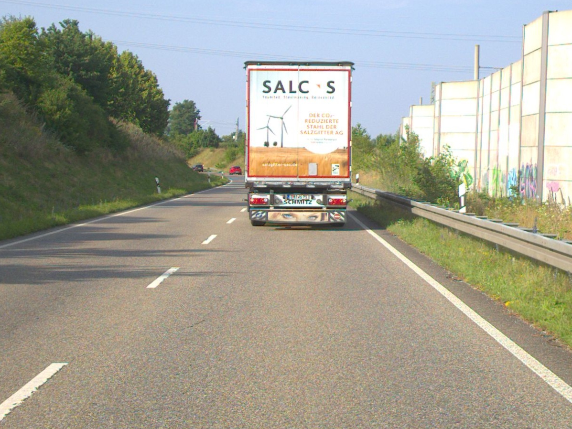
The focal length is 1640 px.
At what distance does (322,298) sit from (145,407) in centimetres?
919

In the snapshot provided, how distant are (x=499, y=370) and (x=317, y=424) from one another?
3049 mm

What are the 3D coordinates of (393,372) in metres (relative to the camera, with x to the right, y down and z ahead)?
(0.82, 1.21, 12.62)

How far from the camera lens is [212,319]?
17060mm

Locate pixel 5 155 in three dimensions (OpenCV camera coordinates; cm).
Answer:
(-1046, -219, 6114)

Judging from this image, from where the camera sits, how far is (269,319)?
17.1m

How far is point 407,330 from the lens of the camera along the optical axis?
16.0 meters

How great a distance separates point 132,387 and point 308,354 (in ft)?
8.41

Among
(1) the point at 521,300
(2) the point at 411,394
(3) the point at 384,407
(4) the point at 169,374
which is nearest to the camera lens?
(3) the point at 384,407

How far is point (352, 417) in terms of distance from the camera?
1031 cm

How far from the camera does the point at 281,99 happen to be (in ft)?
126

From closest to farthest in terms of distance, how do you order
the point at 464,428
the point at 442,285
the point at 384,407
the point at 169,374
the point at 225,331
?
1. the point at 464,428
2. the point at 384,407
3. the point at 169,374
4. the point at 225,331
5. the point at 442,285

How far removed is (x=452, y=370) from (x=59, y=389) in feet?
10.5

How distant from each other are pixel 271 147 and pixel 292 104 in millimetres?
1109

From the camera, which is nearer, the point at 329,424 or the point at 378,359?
the point at 329,424

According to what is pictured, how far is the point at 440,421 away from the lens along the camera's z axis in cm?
1009

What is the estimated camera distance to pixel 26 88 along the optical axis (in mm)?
74715

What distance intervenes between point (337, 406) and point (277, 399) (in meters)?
0.46

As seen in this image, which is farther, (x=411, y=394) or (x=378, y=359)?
(x=378, y=359)

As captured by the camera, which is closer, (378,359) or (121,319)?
(378,359)

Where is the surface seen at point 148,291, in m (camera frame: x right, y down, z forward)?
(-1.72, 0.96, 20.54)

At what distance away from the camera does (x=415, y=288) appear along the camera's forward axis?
21521 mm

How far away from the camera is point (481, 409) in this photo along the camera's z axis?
10616 mm
